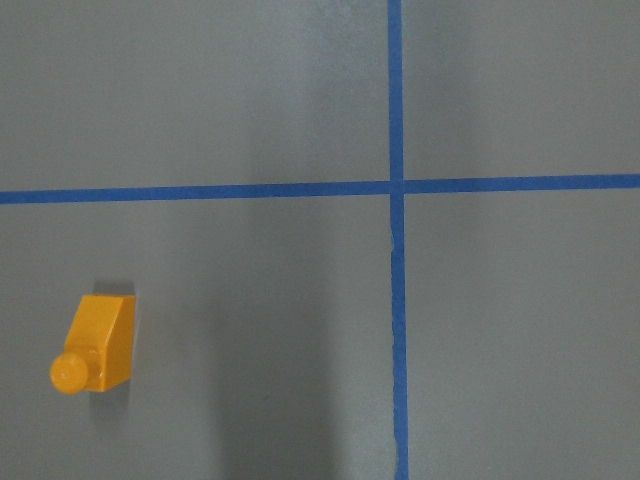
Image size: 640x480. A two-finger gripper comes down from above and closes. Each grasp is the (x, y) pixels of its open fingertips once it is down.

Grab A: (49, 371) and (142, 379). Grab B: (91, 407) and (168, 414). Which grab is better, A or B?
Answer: A

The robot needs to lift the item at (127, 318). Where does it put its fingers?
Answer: [[58, 337], [133, 343]]

